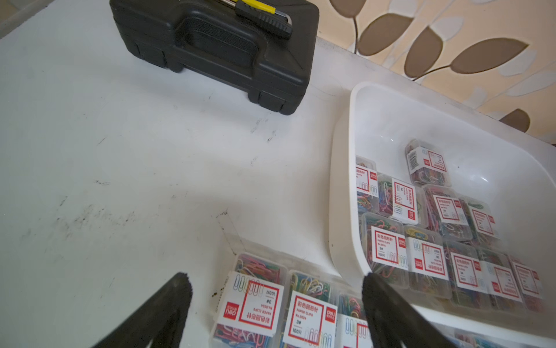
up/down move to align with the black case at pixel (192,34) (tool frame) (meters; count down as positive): -0.124
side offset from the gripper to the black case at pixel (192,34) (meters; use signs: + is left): 0.106
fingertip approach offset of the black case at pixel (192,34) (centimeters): 22.6
